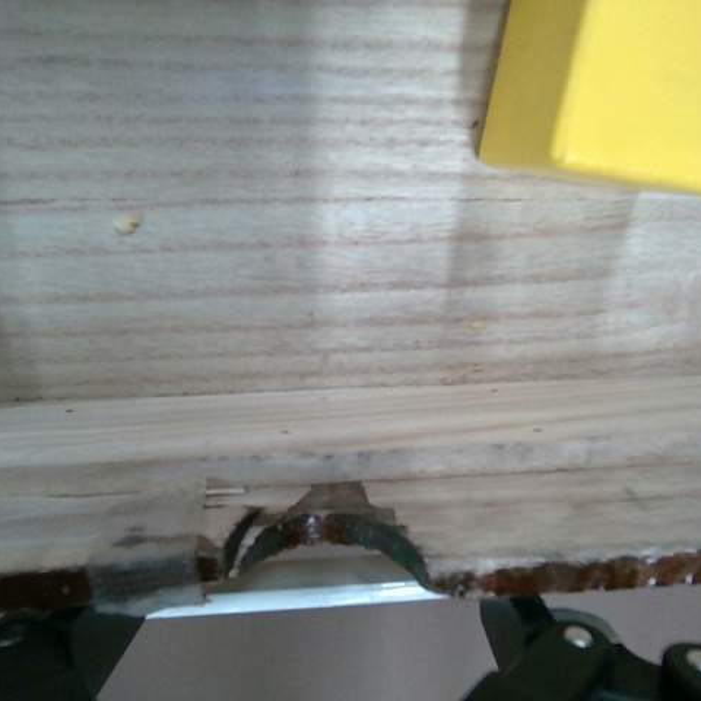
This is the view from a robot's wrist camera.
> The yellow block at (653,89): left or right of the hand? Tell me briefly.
The yellow block at (653,89)? right.
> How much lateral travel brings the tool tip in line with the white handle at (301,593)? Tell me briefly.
Close to 1 mm to the left.
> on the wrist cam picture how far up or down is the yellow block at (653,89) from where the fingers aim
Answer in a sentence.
It's 119 mm up.
